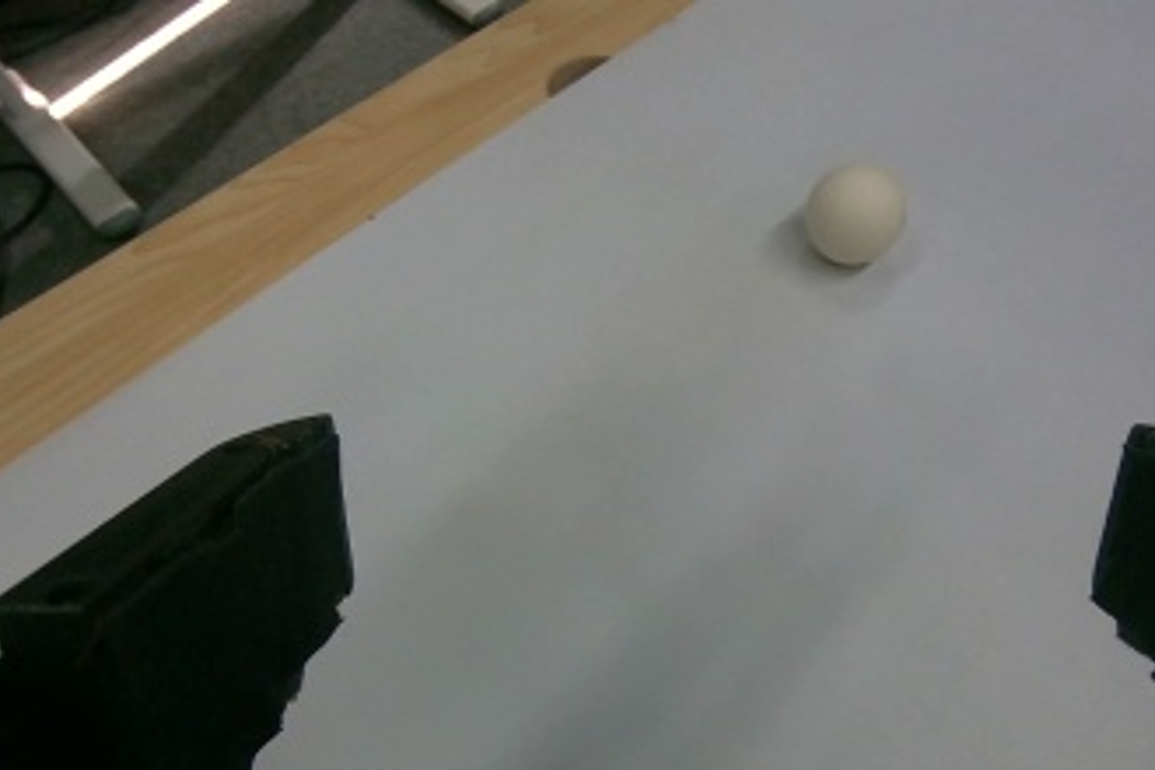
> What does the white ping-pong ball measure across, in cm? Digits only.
3.8
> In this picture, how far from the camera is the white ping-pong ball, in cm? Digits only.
29.5
